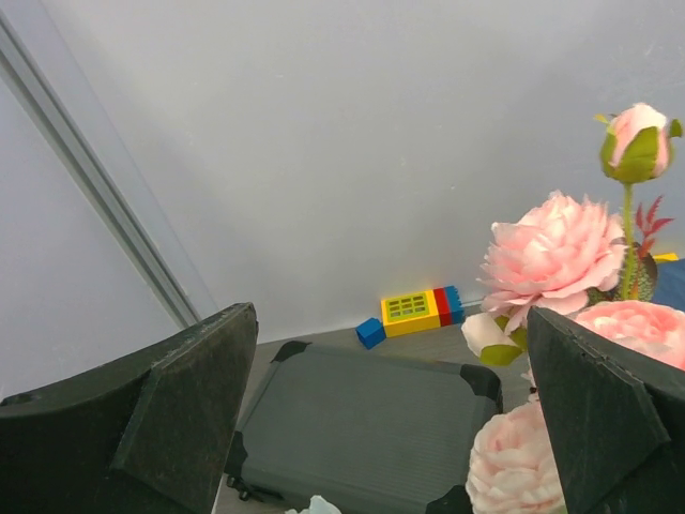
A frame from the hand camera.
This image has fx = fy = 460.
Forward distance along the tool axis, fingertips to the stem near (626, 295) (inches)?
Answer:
1.4 inches
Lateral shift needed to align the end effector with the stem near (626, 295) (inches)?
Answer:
4.0 inches right
